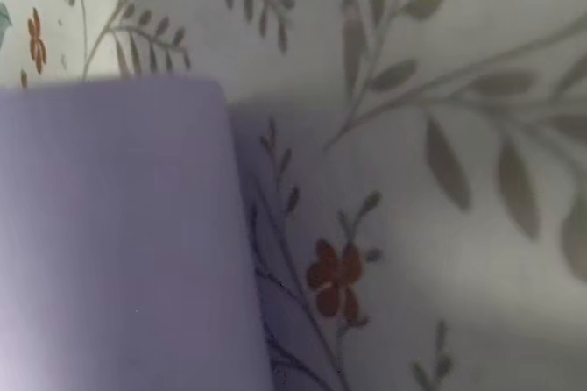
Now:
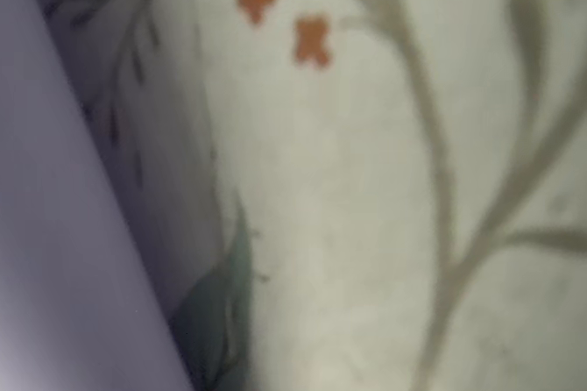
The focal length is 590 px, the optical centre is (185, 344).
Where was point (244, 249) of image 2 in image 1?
out of view
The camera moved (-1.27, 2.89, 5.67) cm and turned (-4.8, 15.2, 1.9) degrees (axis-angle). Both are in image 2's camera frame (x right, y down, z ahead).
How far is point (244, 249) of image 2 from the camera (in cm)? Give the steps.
Match in image 1: out of view, so can't triangulate
Depth: about 6.4 cm
